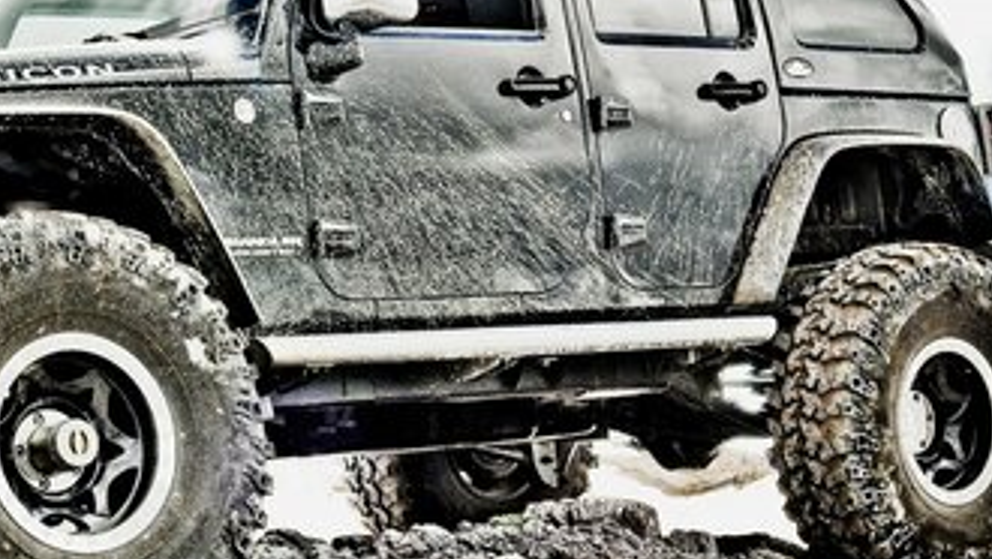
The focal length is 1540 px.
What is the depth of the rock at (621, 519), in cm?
514.1
